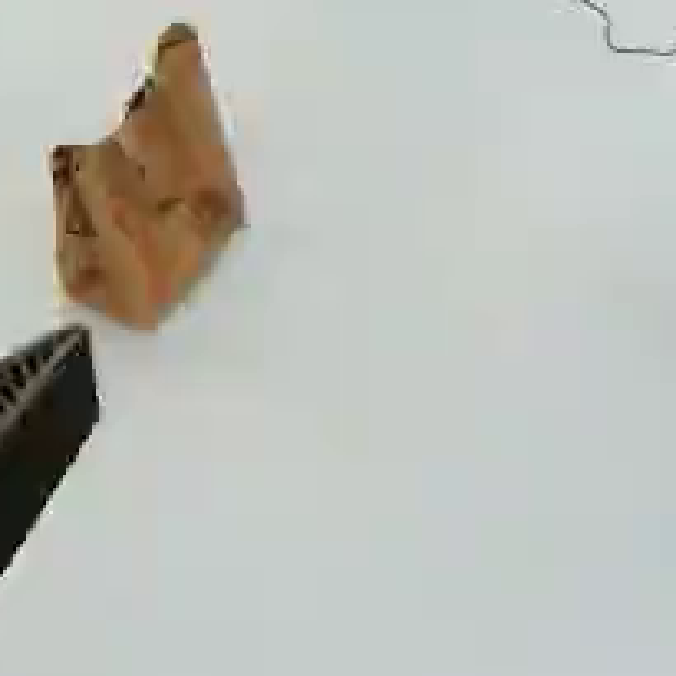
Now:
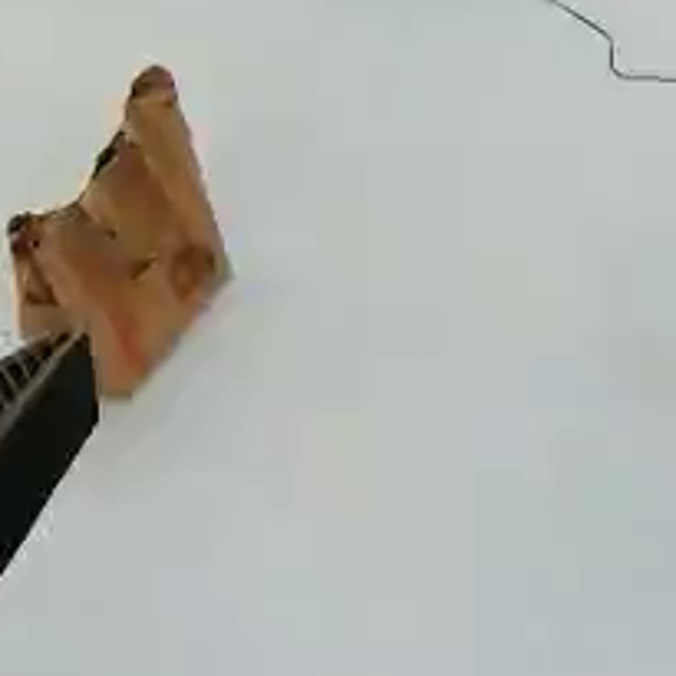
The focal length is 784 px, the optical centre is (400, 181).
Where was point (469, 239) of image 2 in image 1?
[469, 193]
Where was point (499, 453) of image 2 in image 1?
[492, 376]
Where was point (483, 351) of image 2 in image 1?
[479, 289]
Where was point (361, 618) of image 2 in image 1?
[364, 511]
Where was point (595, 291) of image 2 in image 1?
[584, 239]
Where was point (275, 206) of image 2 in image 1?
[287, 162]
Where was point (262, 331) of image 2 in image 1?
[275, 270]
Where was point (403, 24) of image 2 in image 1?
[409, 2]
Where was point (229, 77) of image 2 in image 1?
[244, 48]
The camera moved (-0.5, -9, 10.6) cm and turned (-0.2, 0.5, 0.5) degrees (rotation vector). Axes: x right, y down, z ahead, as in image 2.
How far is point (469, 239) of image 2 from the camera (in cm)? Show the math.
Same point in image 1: (469, 193)
Lens distortion: small
With the camera's turn undone = (469, 193) rotated by (0.2, -0.5, -0.5) degrees = (462, 190)
Disparity in y = 190 - 239 = -49 px
Pixels from centre = 190 - 181 = 9 px
Depth = (focal length * move down - pixels from centre * move ahead) / disparity = (784 * (-9) - 9 * 10.6) / (-49) = (-7056 - 95.4) / (-49) = -7151.4 / (-49) = 145.9 cm
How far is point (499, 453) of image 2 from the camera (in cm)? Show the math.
Same point in image 1: (492, 376)
Lens distortion: small
With the camera's turn undone = (492, 376) rotated by (0.2, -0.5, -0.5) degrees = (487, 372)
Disparity in y = 372 - 453 = -81 px
Pixels from centre = 372 - 181 = 191 px
Depth = (focal length * move down - pixels from centre * move ahead) / disparity = (784 * (-9) - 191 * 10.6) / (-81) = (-7056 - 2024.6) / (-81) = -9080.6 / (-81) = 112.1 cm
